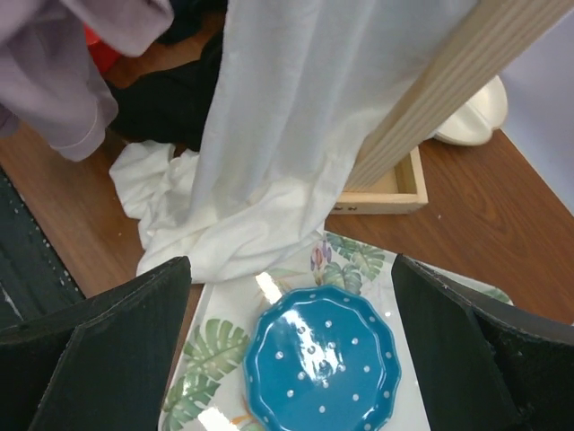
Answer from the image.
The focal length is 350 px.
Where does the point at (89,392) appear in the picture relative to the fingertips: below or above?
Below.
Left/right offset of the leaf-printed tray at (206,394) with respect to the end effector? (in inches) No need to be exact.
4 inches to the left.
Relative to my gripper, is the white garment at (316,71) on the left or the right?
Right.
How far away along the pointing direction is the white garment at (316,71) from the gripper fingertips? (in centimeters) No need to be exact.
15 centimeters.
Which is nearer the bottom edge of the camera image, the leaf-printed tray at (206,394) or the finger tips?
The leaf-printed tray at (206,394).
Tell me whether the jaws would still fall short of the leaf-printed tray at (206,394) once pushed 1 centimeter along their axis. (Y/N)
Y.
